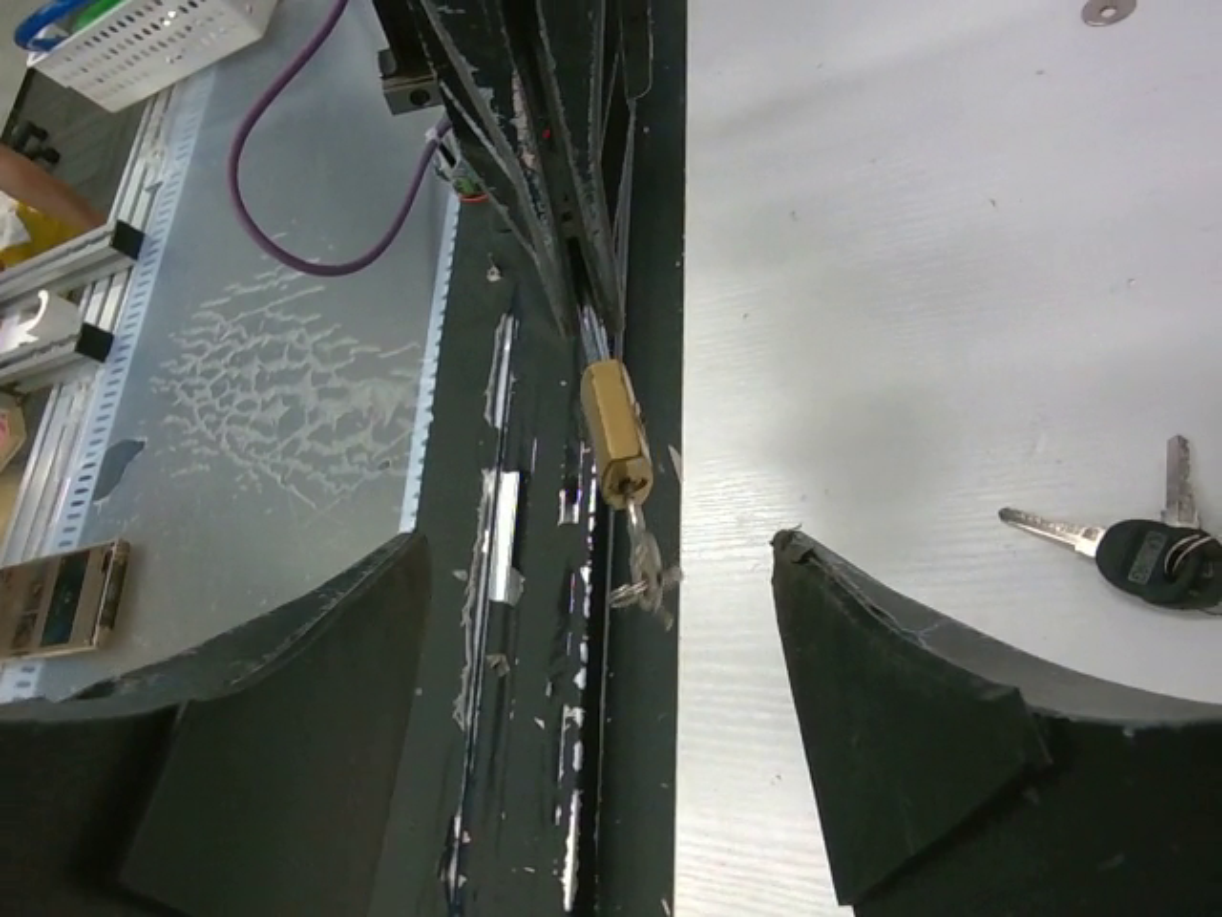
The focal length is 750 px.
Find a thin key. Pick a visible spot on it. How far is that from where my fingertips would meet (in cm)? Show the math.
Where the fingertips would meet: pixel (601, 545), depth ≈ 14.9 cm
Thin key: pixel (1180, 505), depth ≈ 25.9 cm
Forward = object depth − fingertip depth = 25.9 − 14.9 = 11.0 cm
Right of the fingertips ≈ 20.2 cm
Down from the fingertips ≈ -0.1 cm
Straight-line distance = √(forward² + right² + down²) = √(11.0² + 20.2² + (-0.1)²) = 23.0 cm
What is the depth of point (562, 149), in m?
0.171
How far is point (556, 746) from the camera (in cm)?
34.1
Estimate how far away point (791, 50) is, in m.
0.410
